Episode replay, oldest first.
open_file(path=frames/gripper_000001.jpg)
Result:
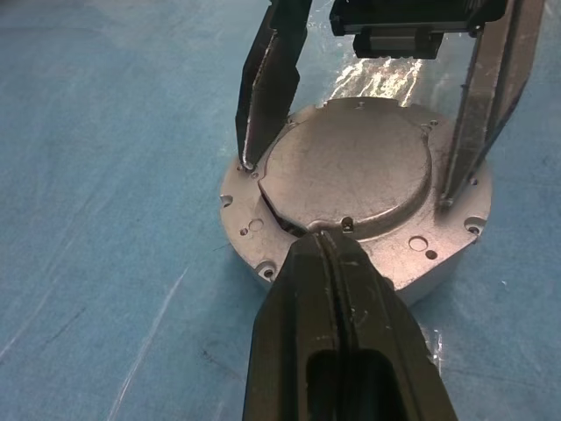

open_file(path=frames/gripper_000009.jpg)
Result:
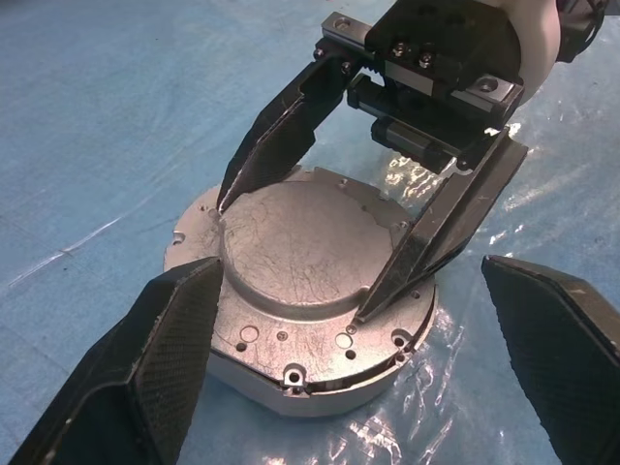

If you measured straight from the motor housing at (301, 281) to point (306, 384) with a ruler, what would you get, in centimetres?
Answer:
approx. 2.9 cm
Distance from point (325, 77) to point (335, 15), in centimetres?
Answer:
approx. 2.4 cm
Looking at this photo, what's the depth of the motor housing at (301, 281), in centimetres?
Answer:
approx. 11.7 cm
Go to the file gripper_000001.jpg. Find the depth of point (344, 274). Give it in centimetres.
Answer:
approx. 7.3 cm
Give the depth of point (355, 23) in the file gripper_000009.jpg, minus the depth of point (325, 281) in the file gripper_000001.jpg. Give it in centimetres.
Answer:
7.2 cm
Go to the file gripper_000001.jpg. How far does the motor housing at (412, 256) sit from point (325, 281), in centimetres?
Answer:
approx. 4.2 cm
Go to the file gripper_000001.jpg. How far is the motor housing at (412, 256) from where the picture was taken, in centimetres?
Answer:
approx. 10.2 cm
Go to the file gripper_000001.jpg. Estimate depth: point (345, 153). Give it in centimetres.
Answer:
approx. 12.5 cm
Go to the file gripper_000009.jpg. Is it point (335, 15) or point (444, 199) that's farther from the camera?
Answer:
point (335, 15)
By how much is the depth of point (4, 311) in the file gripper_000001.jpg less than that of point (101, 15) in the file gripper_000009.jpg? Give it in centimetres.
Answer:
17.9 cm
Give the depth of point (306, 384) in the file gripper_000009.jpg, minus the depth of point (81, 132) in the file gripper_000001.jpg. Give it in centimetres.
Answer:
-11.5 cm
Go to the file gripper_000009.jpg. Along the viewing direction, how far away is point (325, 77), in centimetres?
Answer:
approx. 14.9 cm
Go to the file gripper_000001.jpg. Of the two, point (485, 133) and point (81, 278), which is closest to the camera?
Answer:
point (485, 133)
